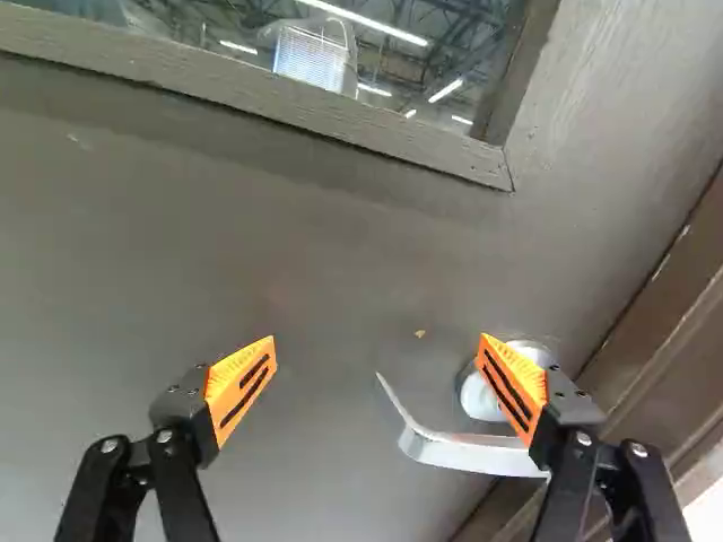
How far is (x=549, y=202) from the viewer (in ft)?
0.568

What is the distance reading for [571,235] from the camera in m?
0.183

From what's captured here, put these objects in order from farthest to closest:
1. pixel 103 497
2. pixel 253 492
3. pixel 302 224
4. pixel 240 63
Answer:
1. pixel 253 492
2. pixel 302 224
3. pixel 240 63
4. pixel 103 497

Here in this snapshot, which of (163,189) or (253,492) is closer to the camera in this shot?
(163,189)

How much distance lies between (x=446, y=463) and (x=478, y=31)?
247mm

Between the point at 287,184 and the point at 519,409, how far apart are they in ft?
0.577

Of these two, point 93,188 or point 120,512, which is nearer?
point 120,512

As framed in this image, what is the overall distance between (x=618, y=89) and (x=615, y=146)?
0.031m

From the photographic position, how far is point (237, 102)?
0.133m

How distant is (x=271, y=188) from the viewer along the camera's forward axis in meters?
0.160

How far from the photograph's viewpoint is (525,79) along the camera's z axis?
14.0 centimetres

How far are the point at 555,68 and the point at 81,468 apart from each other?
0.888ft

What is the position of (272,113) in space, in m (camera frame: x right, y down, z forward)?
(-0.050, -0.086, 0.136)

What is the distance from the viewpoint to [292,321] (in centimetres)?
19.7

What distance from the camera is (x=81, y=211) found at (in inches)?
6.26

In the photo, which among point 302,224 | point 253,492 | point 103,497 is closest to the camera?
point 103,497

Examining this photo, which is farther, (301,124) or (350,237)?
(350,237)

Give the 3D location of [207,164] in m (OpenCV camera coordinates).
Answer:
(-0.094, -0.068, 0.153)

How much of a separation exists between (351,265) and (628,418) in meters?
0.242

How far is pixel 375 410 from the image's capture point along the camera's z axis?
0.239 meters

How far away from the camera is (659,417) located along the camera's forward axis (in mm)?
182

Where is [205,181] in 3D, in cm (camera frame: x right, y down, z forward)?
(-9.8, -5.9, 15.7)

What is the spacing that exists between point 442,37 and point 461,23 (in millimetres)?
12
